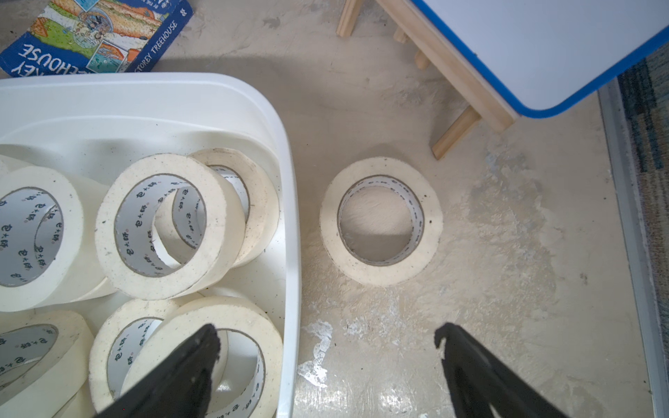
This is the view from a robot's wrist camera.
Input: If a person looks straight into the lens, is the art tape roll at x=379, y=171 on their right side relative to the book?
Output: no
Input: Is pulling the book to the left in the photo a way to move it away from the art tape roll at x=379, y=171?
Output: yes
Input: Should a hand pushing the cream masking-tape roll at x=63, y=192 toward the gripper rest on its right side, camera's view?
Output: no
Input: Which side of the cream masking-tape roll at x=63, y=192 is its near side to the gripper, right or left, as the camera sees it?
Output: right
